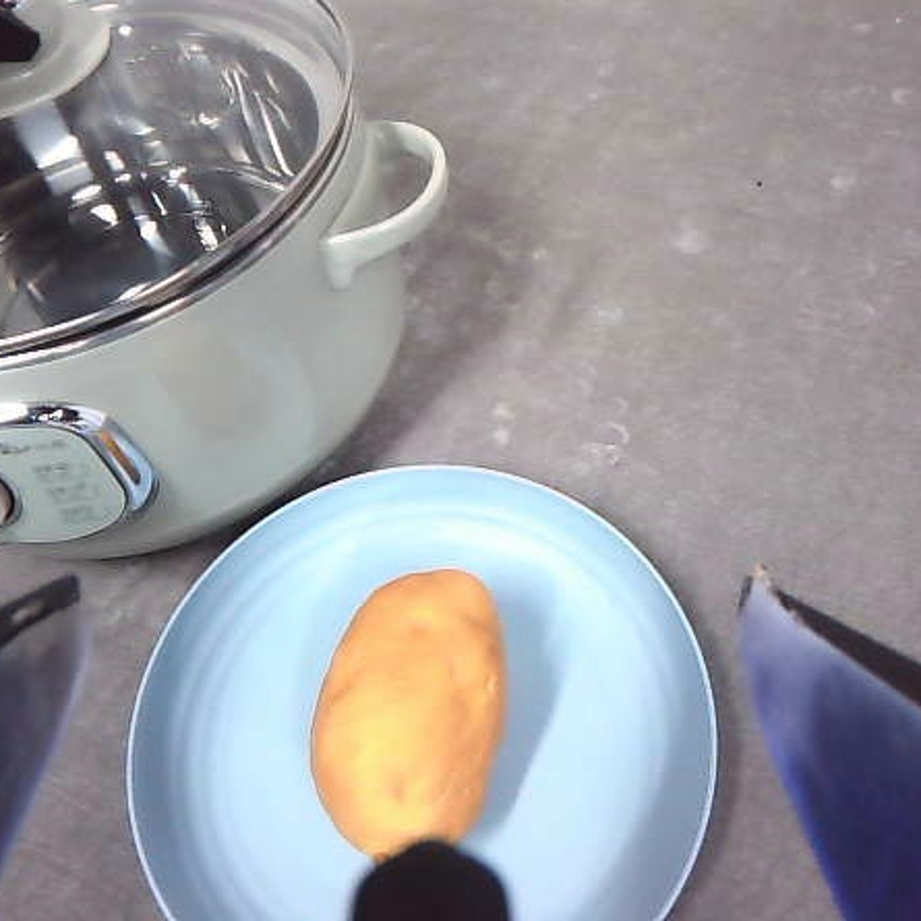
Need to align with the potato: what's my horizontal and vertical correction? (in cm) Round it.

left by 0 / down by 11

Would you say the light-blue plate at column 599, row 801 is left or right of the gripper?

right

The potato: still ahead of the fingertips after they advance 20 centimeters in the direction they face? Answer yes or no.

no

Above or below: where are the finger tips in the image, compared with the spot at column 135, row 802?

above

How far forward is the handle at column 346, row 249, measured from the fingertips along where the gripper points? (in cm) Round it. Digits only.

22

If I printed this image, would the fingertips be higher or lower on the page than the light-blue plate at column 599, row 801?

higher

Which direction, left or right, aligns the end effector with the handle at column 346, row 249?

left

